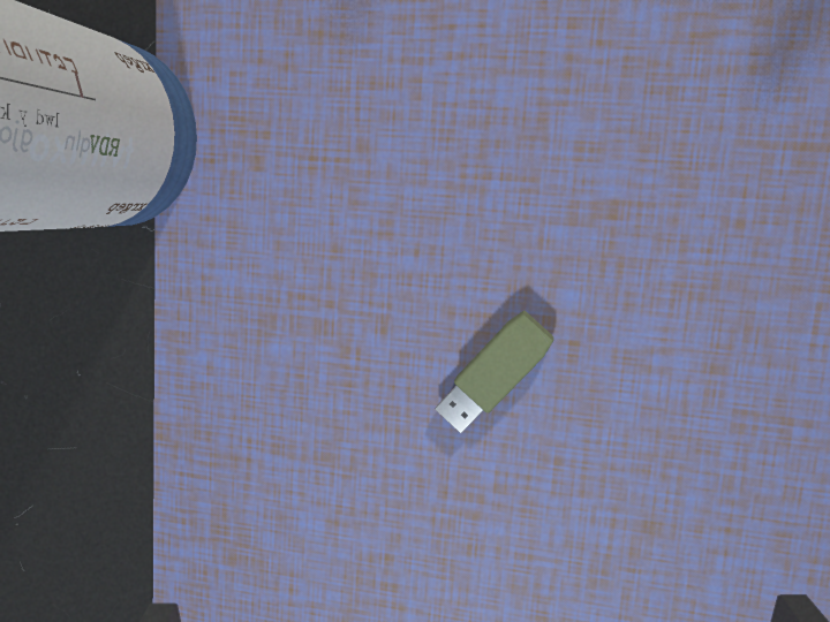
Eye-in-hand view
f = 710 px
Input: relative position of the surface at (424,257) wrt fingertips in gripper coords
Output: Move 0.7 cm left, 1.8 cm up and 13.3 cm forward.
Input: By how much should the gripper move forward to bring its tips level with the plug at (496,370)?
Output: That'd be 10.9 cm.
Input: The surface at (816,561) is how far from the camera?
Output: About 22.5 cm from the camera.
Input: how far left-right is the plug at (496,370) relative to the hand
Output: Maybe 1.6 cm right.
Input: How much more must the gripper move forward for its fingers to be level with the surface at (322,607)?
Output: 10.5 cm more.
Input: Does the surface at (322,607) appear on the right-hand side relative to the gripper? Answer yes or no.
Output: No
